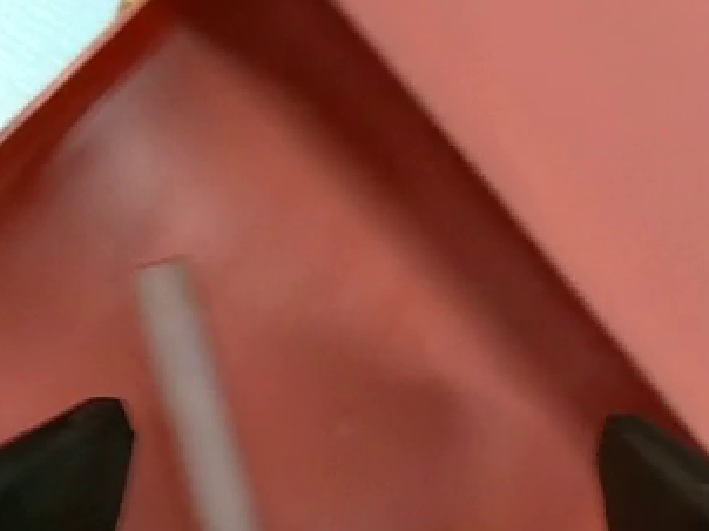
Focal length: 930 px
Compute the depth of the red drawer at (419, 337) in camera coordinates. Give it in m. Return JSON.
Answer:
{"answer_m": 0.22}
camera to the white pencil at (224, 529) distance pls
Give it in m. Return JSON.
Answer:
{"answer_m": 0.20}
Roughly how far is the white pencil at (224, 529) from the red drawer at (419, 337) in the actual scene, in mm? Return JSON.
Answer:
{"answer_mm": 62}
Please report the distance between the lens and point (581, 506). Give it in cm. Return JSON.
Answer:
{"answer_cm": 23}
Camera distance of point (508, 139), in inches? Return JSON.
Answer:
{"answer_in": 6}
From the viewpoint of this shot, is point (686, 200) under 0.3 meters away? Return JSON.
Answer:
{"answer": true}
